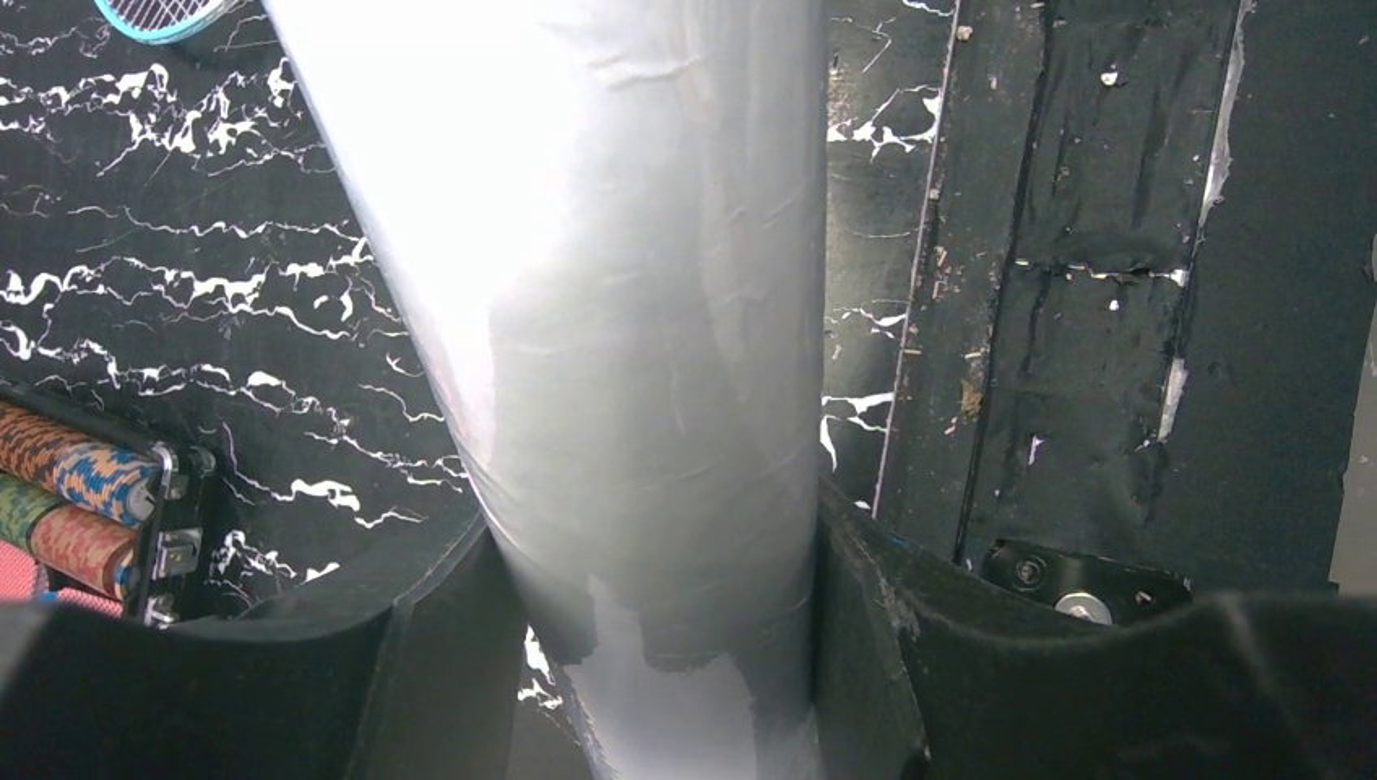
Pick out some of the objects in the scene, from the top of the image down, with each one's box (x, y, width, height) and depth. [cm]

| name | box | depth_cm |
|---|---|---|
| patterned fabric roll | [0, 401, 159, 127] | 40.3 |
| patterned fabric roll | [29, 504, 106, 97] | 40.8 |

